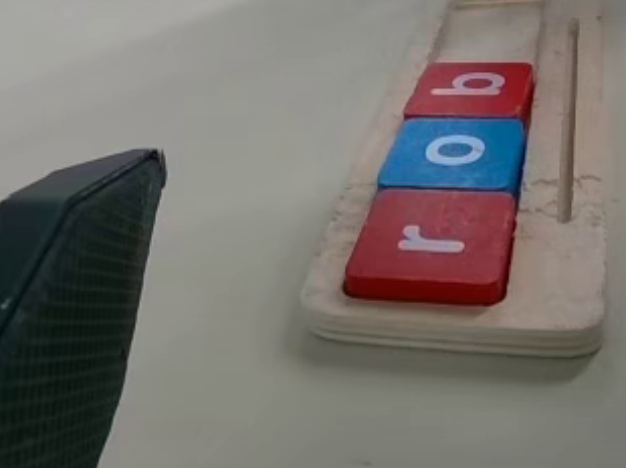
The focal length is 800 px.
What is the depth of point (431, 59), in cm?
23.3
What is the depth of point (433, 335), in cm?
14.2
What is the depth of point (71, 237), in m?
0.072
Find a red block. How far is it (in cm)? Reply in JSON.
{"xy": [433, 245], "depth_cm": 15.1}
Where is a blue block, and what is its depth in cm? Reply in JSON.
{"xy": [439, 154], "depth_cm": 17.7}
